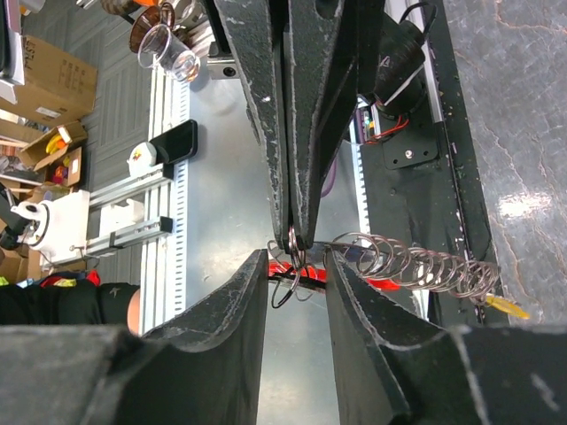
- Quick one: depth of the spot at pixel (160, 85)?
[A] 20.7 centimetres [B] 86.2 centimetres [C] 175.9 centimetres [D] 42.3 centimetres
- [B]
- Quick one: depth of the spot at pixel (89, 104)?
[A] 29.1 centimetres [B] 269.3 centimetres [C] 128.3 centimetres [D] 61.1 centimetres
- [B]
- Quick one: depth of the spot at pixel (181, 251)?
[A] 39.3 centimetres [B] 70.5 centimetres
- [B]
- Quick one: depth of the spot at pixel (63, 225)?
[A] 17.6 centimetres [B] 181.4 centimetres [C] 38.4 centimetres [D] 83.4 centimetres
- [D]
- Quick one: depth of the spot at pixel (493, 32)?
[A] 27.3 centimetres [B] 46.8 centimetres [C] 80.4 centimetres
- [B]
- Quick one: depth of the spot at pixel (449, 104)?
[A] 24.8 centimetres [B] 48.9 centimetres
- [B]
